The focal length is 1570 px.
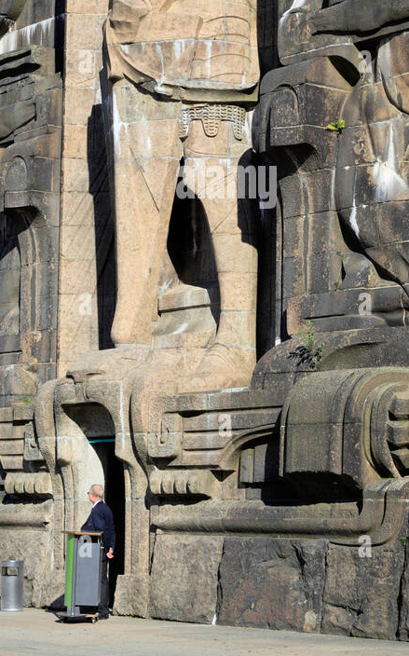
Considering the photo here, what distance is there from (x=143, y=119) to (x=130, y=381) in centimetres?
281

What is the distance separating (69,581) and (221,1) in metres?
6.22

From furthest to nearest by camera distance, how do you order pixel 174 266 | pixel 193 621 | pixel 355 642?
pixel 174 266 > pixel 193 621 > pixel 355 642

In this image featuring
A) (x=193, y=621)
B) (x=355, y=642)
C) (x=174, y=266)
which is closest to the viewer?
(x=355, y=642)

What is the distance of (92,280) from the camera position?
18257 millimetres

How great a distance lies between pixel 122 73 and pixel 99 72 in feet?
6.53

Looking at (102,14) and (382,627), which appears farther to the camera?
(102,14)

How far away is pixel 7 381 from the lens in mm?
18204

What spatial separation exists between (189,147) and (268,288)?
67.3 inches

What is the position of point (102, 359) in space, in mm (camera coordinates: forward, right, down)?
(16274, -1060, 321)

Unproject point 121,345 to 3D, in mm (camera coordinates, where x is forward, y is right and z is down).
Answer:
(16497, -870, 179)

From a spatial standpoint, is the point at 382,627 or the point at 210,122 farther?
the point at 210,122

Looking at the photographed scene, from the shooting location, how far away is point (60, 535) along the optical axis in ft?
55.2

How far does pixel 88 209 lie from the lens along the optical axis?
18251 millimetres

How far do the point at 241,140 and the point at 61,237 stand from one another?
2935mm

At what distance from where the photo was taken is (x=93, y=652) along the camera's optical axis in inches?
452

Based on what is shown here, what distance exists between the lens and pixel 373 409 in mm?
12950

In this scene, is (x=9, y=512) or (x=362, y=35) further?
(x=9, y=512)

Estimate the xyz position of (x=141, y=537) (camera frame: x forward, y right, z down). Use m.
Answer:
(15.53, -0.62, 2.05)

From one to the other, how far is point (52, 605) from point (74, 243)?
4.25m

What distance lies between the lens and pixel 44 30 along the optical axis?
1997 cm

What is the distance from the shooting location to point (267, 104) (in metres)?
15.3

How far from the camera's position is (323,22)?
15223 millimetres
